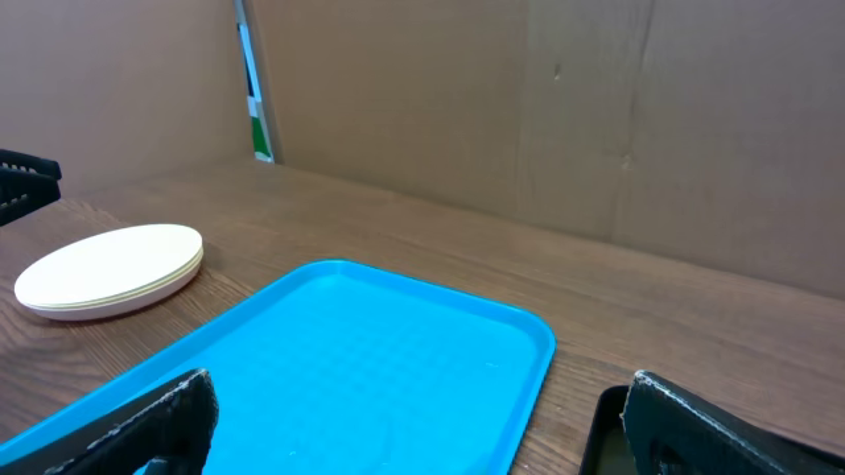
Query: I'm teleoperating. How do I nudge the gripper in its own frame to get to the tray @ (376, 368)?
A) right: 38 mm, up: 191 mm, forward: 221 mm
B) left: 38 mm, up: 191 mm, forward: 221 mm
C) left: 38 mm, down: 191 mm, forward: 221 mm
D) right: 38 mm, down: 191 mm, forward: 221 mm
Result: C)
